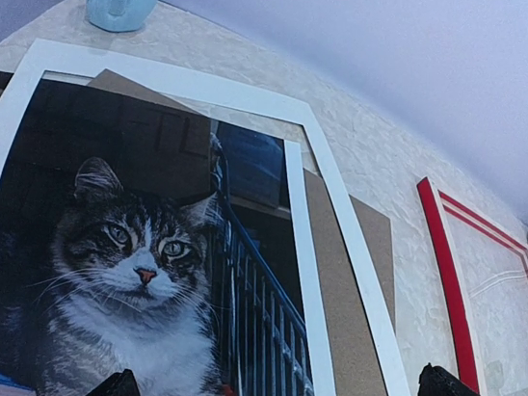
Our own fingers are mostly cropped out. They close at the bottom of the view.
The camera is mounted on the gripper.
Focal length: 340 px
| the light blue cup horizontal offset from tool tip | Left by 15.4 cm |
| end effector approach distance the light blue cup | 26.0 cm |
